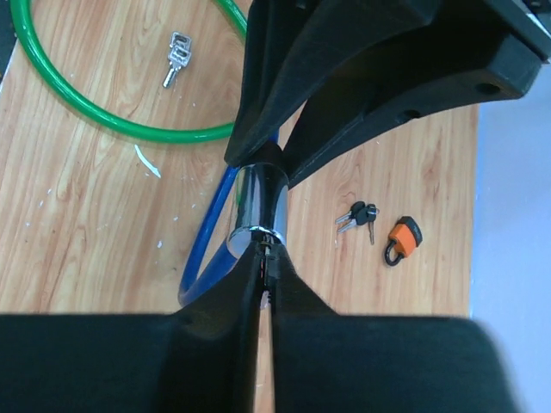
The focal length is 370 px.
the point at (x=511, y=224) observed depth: 62.9 centimeters
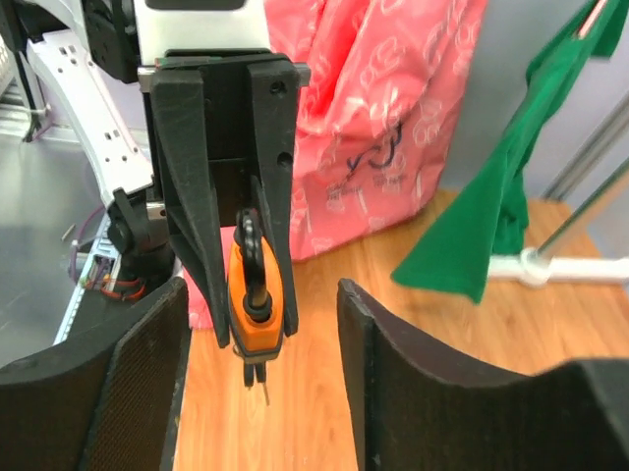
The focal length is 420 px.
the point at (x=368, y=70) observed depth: 44.8 centimeters
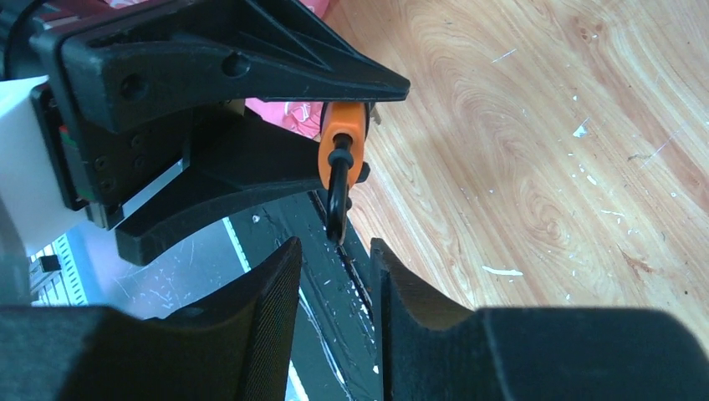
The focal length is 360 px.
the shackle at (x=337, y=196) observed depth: 13.2 centimeters
